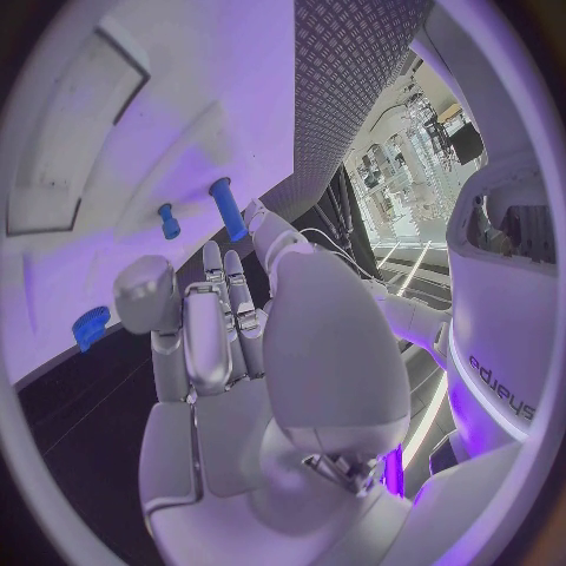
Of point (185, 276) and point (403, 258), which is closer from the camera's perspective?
point (185, 276)

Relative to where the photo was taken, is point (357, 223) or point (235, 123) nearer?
point (235, 123)

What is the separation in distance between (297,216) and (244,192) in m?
0.457

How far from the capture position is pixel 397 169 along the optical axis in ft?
7.520

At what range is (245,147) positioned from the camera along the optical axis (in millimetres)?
113

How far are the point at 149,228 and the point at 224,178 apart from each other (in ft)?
0.245

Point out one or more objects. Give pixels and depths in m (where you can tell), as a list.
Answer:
- blue peg [226,209]: 0.123 m
- small blue stud [169,219]: 0.099 m
- board [142,131]

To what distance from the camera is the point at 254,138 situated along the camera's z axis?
0.108 m

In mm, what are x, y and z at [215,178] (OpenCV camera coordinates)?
(-53, -71, 119)

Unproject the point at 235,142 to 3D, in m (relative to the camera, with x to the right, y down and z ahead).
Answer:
(-0.032, -0.085, 0.099)

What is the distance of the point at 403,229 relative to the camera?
9.707 ft

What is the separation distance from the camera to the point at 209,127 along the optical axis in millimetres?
74

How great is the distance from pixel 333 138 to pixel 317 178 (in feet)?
0.447

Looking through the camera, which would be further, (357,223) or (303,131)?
(357,223)

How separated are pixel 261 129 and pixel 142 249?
140 mm

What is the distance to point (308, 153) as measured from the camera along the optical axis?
0.192 metres

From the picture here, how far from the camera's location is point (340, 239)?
69.9 cm

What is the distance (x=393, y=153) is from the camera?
7.223 feet
